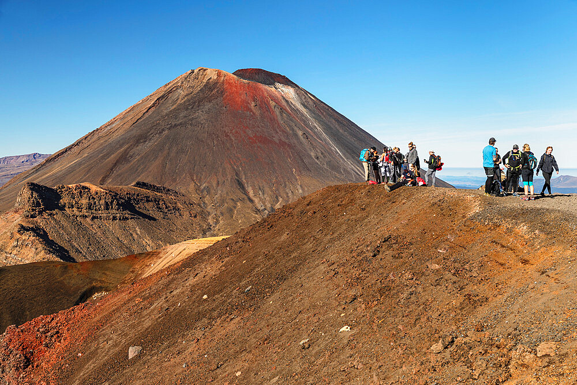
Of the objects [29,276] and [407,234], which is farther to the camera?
[29,276]

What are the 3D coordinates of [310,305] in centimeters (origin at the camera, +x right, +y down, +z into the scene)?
(59, 304, 997)

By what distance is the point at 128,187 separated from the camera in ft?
185

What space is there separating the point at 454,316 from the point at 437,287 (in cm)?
105

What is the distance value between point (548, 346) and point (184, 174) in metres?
70.2

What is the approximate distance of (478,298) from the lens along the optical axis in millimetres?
7230

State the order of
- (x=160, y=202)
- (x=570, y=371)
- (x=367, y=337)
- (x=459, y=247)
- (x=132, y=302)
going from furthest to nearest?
(x=160, y=202) → (x=132, y=302) → (x=459, y=247) → (x=367, y=337) → (x=570, y=371)

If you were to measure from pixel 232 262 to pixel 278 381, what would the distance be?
9.02 m

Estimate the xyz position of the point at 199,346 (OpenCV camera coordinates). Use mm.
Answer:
(-2663, 4632, 11086)

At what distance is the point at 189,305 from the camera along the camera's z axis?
14281 mm

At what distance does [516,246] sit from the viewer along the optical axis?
8398mm

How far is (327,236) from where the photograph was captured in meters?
13.7

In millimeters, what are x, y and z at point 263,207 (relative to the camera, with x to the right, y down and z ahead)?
(-4544, 2716, 66750)

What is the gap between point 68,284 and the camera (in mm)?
24141

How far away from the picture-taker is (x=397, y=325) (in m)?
7.52

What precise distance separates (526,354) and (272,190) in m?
66.6

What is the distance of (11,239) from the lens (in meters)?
38.2

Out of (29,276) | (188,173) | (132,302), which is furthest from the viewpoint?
(188,173)

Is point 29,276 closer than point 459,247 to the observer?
No

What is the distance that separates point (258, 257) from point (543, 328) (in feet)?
35.7

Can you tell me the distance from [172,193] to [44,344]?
48.5 metres

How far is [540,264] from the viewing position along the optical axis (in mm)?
7434
